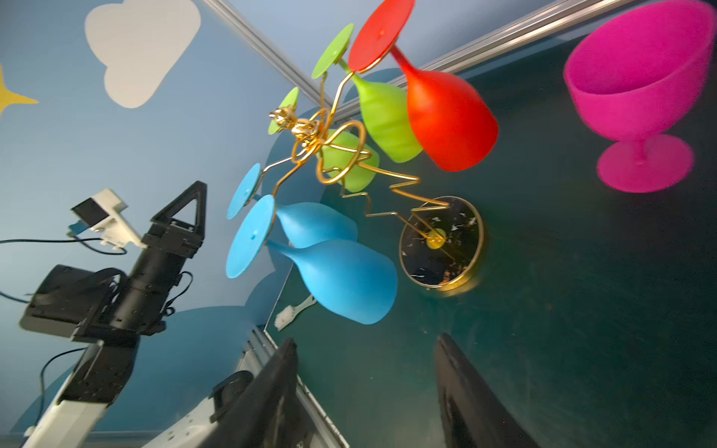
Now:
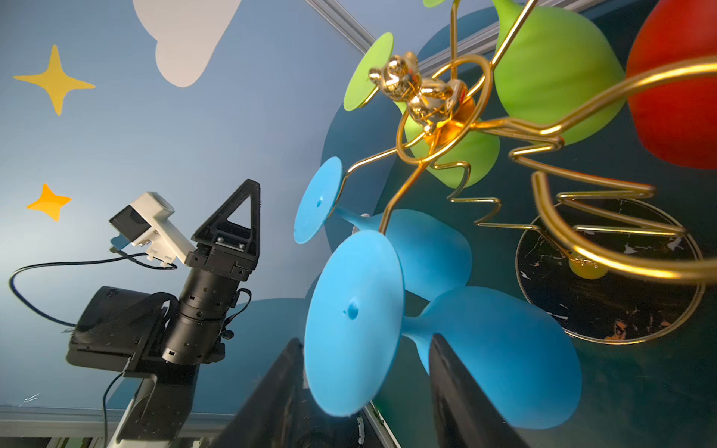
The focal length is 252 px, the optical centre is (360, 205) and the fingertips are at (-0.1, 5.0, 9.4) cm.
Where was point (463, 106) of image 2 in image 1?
[325, 133]
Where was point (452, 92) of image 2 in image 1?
[314, 126]
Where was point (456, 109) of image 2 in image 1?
[319, 134]
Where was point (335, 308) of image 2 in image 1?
[245, 239]
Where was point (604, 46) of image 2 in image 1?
[405, 106]
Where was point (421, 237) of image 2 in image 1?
[320, 217]
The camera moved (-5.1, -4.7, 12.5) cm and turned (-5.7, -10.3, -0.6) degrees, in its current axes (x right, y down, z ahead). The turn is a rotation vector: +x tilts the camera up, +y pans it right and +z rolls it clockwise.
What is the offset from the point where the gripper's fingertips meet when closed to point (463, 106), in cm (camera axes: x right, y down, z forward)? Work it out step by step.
Match in image 1: (325, 133)
Lens distortion: small
With the camera's turn undone = (325, 133) rotated by (5.7, 10.3, 0.6) degrees = (371, 106)
Parallax in x = 371 - 463 = -92 px
Pixels from centre = 371 - 360 = 11 px
Depth = (focal length * move right - pixels from centre * move ahead) / parallax = (252 * (-5.1) - 11 * 12.5) / (-92) = (-1285.2 - 137.5) / (-92) = -1422.7 / (-92) = 15.5 cm
Right of the camera ≈ 6.4 cm
Down from the camera ≈ -5.7 cm
From the fingertips = (right, down, depth) - fingertips = (6.4, -5.7, 15.5) - (-0.1, 5.0, 9.4) = (6.5, -10.7, 6.1) cm
Would closing now pinch that exact spot? no
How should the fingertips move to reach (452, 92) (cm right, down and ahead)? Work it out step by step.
Match in image 1: (314, 126)
Lens distortion: small
With the camera's turn undone = (314, 126) rotated by (5.7, 10.3, 0.6) degrees = (360, 99)
Parallax in x = 360 - 452 = -92 px
Pixels from centre = 360 - 360 = 0 px
Depth = (focal length * move right - pixels from centre * move ahead) / parallax = (252 * (-5.1) - 0 * 12.5) / (-92) = (-1285.2 - 0) / (-92) = -1285.2 / (-92) = 14.0 cm
Right of the camera ≈ 5.1 cm
Down from the camera ≈ -5.9 cm
From the fingertips = (right, down, depth) - fingertips = (5.1, -5.9, 14.0) - (-0.1, 5.0, 9.4) = (5.2, -10.9, 4.6) cm
Would closing now pinch that exact spot? no
